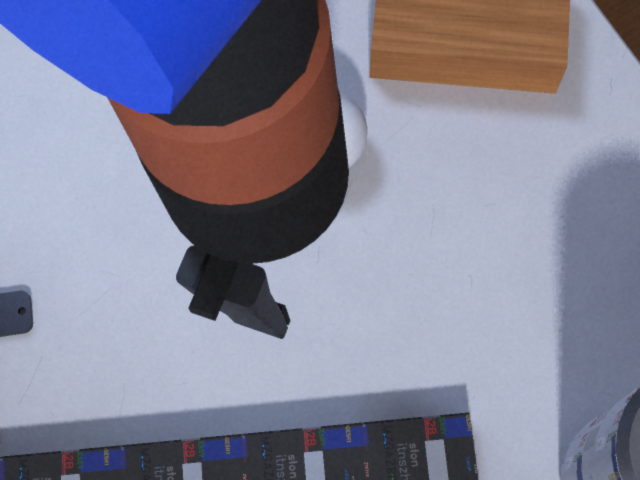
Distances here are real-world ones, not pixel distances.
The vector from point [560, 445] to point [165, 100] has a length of 15.3in.
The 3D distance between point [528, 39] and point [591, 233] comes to 4.0in.
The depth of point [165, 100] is 8.2in.
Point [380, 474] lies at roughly 20.9in from the camera.
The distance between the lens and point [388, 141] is 23.4in.
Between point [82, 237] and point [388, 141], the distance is 6.4in.
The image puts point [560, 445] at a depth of 21.6in.
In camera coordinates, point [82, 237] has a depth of 23.0in.
